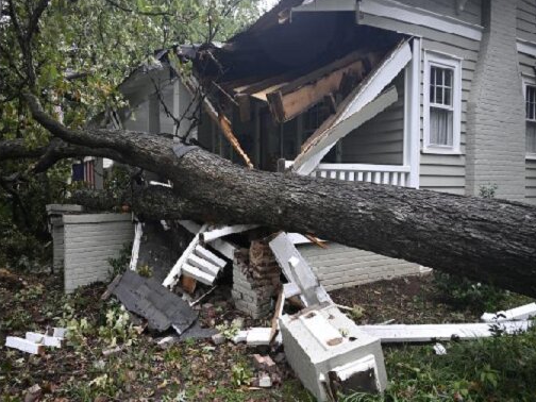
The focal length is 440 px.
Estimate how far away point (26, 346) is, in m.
4.41
